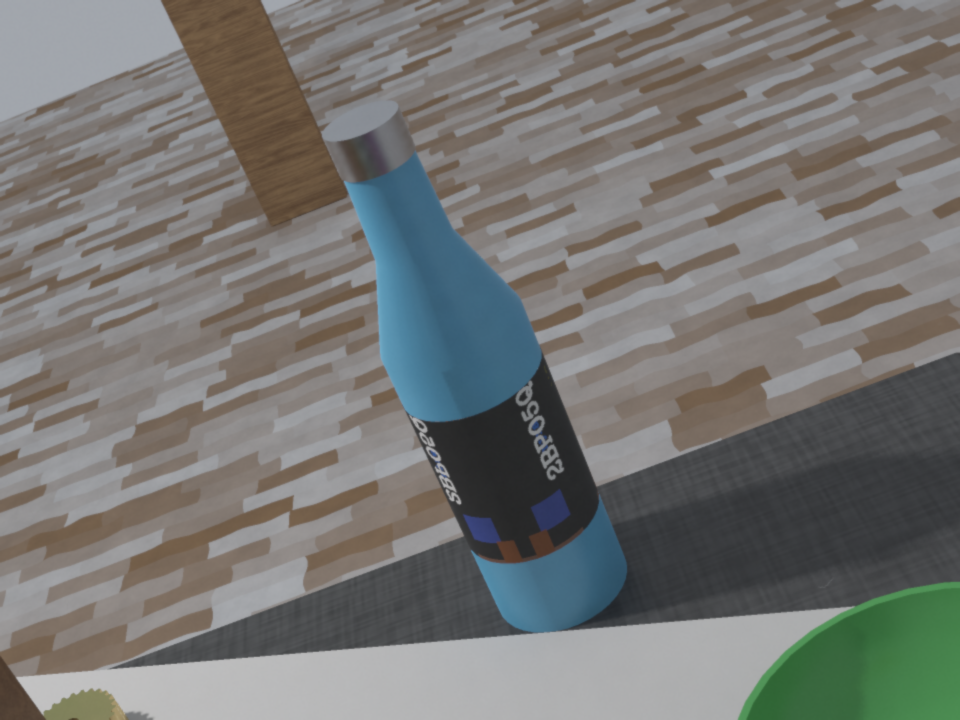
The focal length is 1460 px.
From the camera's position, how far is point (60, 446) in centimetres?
274.1

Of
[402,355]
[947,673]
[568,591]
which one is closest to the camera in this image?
[947,673]

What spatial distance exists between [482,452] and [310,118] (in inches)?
105.00

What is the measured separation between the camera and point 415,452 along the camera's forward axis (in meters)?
2.286

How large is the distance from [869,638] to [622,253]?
2.093 m

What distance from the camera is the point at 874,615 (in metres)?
0.514

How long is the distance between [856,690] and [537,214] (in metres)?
2.360

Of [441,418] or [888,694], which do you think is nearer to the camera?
[888,694]

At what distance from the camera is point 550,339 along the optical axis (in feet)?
7.959

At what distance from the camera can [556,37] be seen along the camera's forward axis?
363.4cm

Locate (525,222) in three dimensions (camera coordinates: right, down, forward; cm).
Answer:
(8.8, -26.6, 282.7)

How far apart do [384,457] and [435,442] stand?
1740mm

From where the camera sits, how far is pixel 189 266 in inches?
127.90

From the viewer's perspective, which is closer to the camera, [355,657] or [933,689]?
[933,689]

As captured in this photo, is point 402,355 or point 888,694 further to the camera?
point 402,355

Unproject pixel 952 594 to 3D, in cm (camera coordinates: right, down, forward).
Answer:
(16.4, 8.1, 50.7)

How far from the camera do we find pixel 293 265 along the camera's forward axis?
305.1cm

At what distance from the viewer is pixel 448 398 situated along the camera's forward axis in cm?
55.8

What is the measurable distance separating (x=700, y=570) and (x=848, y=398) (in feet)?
0.401

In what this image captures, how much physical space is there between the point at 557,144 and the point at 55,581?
1.383 meters

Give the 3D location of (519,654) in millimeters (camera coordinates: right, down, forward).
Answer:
(17, 124, 615)

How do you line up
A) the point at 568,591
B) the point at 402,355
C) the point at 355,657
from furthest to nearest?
the point at 355,657 → the point at 568,591 → the point at 402,355

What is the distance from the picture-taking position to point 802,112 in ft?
9.168
